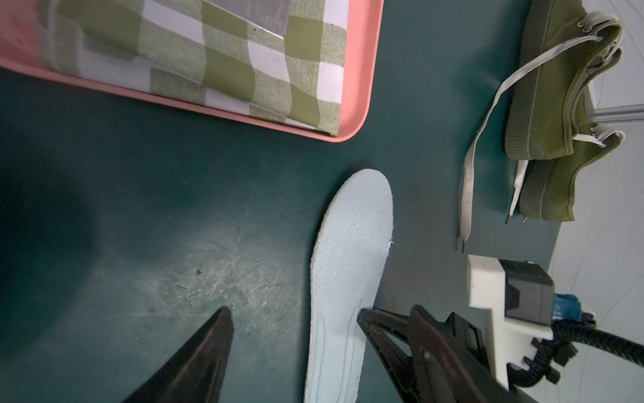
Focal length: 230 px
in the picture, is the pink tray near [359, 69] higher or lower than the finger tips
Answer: Higher
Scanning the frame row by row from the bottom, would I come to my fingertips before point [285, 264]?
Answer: Yes
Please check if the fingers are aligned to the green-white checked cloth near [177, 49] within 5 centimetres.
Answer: No
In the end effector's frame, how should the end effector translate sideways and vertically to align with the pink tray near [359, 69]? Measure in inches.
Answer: Right: 1.3 inches; up: 3.6 inches
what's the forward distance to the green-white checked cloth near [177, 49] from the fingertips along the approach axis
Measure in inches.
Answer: 2.4 inches
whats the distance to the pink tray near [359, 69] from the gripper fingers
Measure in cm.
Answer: 17.8 centimetres
